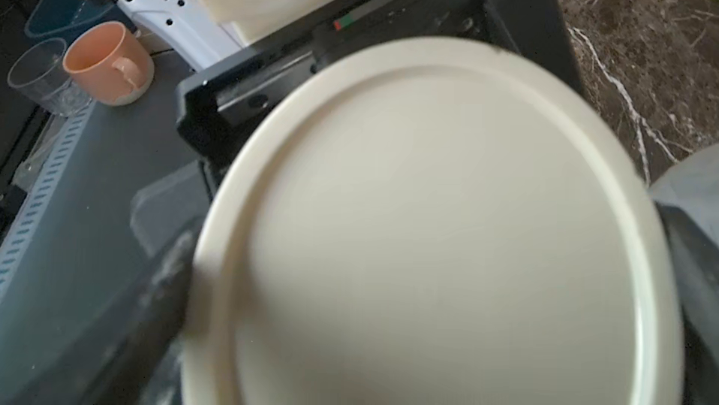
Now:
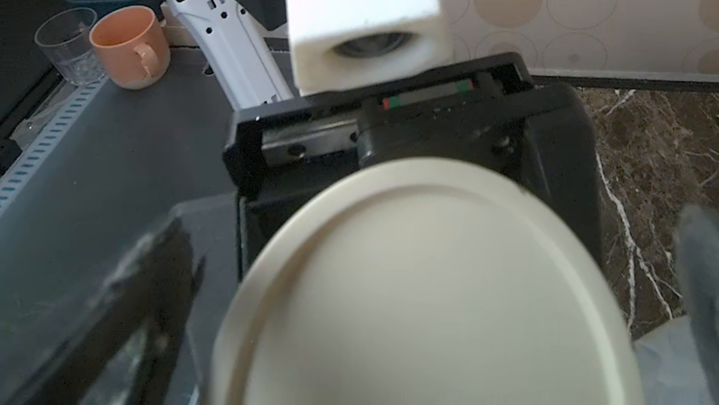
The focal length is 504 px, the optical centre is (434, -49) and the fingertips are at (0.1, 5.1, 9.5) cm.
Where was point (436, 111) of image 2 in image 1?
[390, 15]
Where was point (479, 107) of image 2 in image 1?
out of view
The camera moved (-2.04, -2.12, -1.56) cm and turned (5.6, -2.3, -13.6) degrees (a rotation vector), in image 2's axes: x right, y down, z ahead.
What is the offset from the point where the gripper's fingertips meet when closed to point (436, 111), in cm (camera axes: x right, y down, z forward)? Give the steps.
In image 1: (390, 15)
Lens distortion: small
With the camera's turn undone = (390, 15) rotated by (-5.6, 2.3, 13.6) degrees = (390, 55)
Parallax in y = 55 - 111 = -56 px
Pixels from centre = 55 - (-49) = 104 px
Depth = (focal length × move down - pixels from centre × move ahead) / parallax = (504 × (-2.12) - 104 × (-1.56)) / (-56) = (-1068.48 - (-162.24)) / (-56) = -906.24 / (-56) = 16.2 cm
Right of the camera ≈ 0.1 cm
Down from the camera ≈ 4.8 cm
Offset = (right, down, depth) - fingertips = (0.1, 4.8, 16.2) - (0.1, 5.1, 9.5) = (0.0, -0.3, 6.7) cm
Between the fingers? no
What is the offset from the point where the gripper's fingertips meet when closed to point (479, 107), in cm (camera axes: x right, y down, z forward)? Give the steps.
In image 1: out of view, so can't triangulate
Estimated depth ≈ 15.4 cm
Right of the camera ≈ 1.4 cm
Down from the camera ≈ 4.4 cm
Offset = (right, down, depth) - fingertips = (1.4, 4.4, 15.4) - (0.1, 5.1, 9.5) = (1.3, -0.7, 5.9) cm
Between the fingers? no
